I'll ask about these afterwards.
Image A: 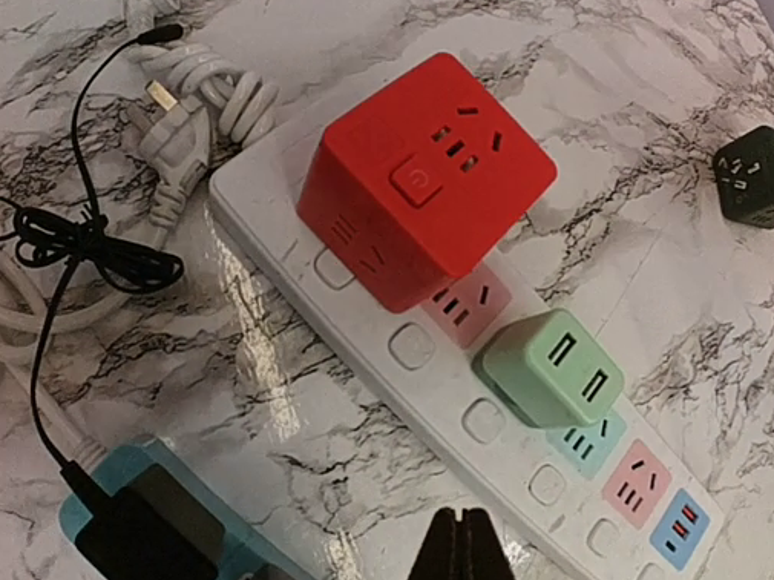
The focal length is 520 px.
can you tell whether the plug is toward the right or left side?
right

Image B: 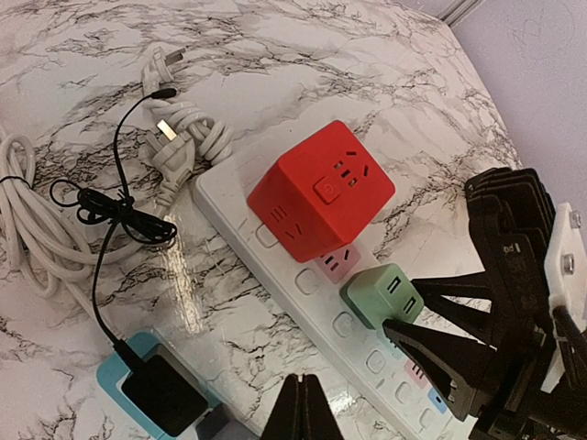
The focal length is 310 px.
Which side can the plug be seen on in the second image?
left

